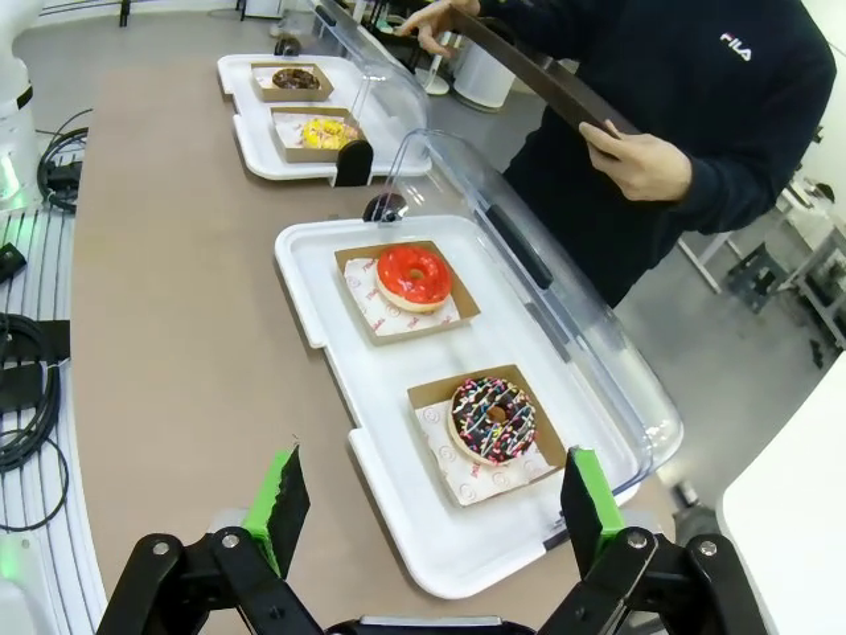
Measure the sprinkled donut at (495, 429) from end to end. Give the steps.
True size ≈ 9.2 cm
Edge pixels: (492, 377), (492, 465)
Apparent size = 465 - 377 = 88 px
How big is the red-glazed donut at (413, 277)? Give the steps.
True size ≈ 9.1 cm
Edge pixels: (377, 278), (451, 278)
Apparent size = 451 - 377 = 74 px
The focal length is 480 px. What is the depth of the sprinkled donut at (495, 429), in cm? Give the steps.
Depth = focal length * true size / apparent size = 480 * 9.2 / 88 = 50.2 cm
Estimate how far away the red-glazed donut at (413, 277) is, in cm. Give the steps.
Depth = focal length * true size / apparent size = 480 * 9.1 / 74 = 59.0 cm
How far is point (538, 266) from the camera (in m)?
0.376
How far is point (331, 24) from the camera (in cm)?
63.8
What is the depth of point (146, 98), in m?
0.697
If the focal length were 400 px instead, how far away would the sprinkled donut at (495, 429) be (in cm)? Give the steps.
Depth = focal length * true size / apparent size = 400 * 9.2 / 88 = 41.8 cm
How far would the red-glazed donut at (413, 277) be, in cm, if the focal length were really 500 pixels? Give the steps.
Depth = focal length * true size / apparent size = 500 * 9.1 / 74 = 61.5 cm
